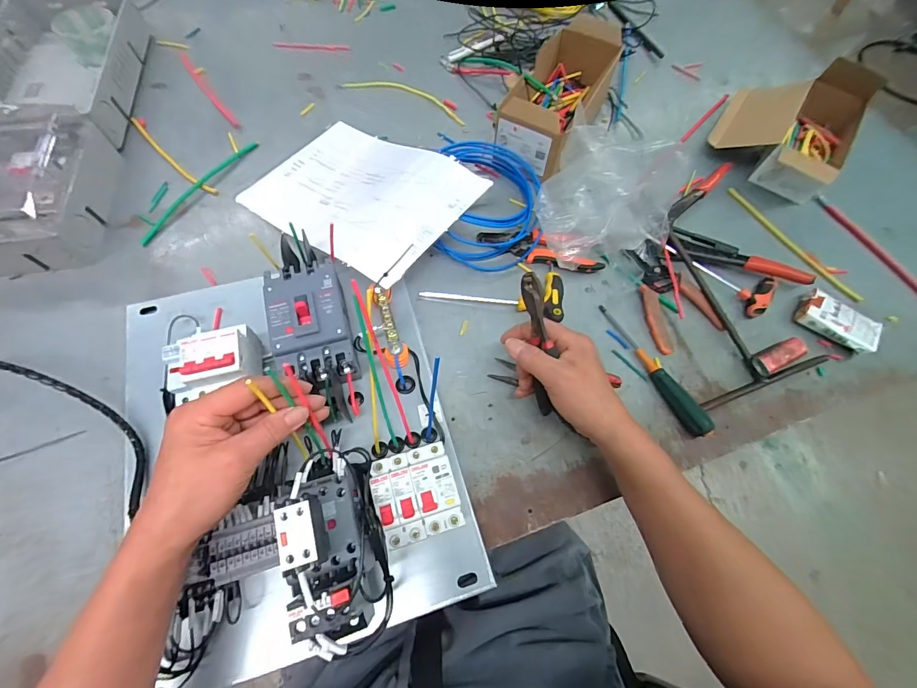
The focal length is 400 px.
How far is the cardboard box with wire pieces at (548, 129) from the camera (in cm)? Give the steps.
Edges: (614, 21), (517, 153)
Physical size parallel to the image plane ≈ 24.7 cm
Size in the image = √((614 - 517)² + (153 - 21)²) = 164 px
Depth = focal length · physical size / size in the image = 400 · 24.7 / 164 = 60.2 cm
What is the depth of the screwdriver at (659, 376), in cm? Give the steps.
Edges: (603, 306), (706, 435)
Physical size parallel to the image plane ≈ 20.0 cm
Size in the image = √((706 - 603)² + (435 - 306)²) = 165 px
Depth = focal length · physical size / size in the image = 400 · 20.0 / 165 = 48.5 cm
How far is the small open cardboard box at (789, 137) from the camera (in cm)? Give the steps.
Edges: (844, 57), (776, 194)
Physical size parallel to the image plane ≈ 23.5 cm
Size in the image = √((844 - 776)² + (194 - 57)²) = 153 px
Depth = focal length · physical size / size in the image = 400 · 23.5 / 153 = 61.4 cm
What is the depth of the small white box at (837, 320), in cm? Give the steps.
Edges: (798, 301), (879, 344)
Physical size parallel to the image plane ≈ 11.7 cm
Size in the image = √((879 - 798)² + (344 - 301)²) = 92 px
Depth = focal length · physical size / size in the image = 400 · 11.7 / 92 = 50.9 cm
